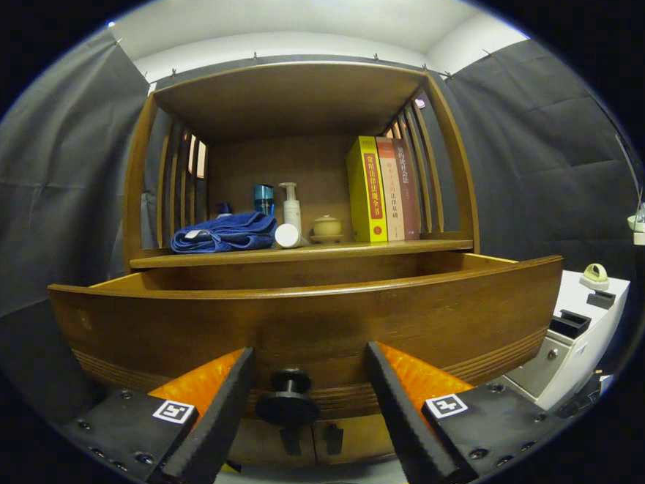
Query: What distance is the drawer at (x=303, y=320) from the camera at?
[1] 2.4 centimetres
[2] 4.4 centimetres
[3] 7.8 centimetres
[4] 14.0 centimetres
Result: 4
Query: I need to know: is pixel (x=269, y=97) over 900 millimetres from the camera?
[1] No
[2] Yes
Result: 1
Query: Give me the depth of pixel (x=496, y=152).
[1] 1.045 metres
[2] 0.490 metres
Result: 1
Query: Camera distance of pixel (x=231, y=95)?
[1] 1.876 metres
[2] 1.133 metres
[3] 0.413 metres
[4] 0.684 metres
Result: 3
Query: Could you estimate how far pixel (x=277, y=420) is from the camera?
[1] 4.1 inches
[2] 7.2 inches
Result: 1
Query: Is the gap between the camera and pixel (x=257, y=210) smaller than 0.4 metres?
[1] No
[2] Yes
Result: 1
